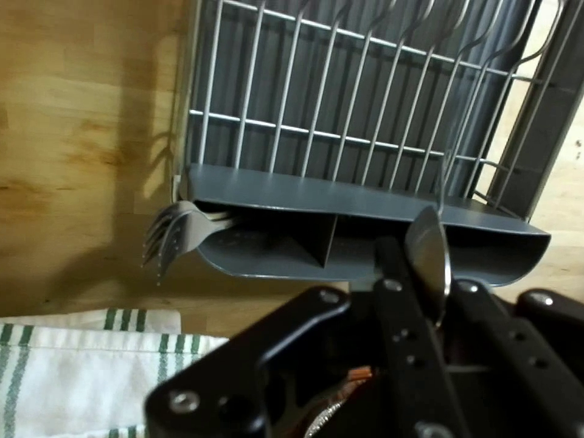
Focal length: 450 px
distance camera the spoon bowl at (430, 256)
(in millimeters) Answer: I'd say 141 mm.
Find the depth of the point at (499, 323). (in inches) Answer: About 3.9 in.
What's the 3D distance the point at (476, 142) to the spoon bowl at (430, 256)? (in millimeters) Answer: Best guess: 350 mm.
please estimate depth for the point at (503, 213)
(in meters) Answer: The camera is 0.411 m from the point at (503, 213).
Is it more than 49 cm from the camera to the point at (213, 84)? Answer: No
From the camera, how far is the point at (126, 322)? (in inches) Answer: Around 13.7 in.
